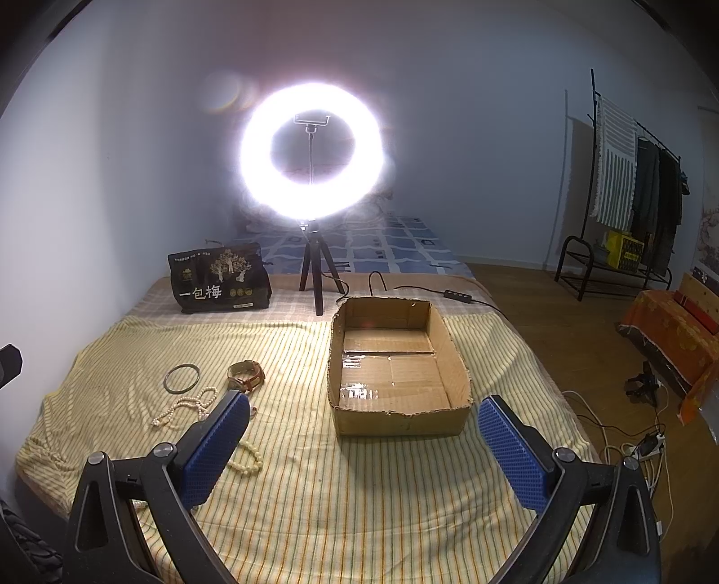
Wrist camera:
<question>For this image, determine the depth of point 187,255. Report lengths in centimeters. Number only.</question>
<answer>52.1</answer>
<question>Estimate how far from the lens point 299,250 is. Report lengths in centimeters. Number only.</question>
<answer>100.9</answer>
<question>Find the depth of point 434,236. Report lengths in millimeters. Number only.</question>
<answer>1285</answer>
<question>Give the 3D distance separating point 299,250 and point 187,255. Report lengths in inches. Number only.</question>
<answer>20.6</answer>
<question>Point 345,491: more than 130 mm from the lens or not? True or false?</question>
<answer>True</answer>
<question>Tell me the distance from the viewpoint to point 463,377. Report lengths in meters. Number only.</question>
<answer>0.337</answer>
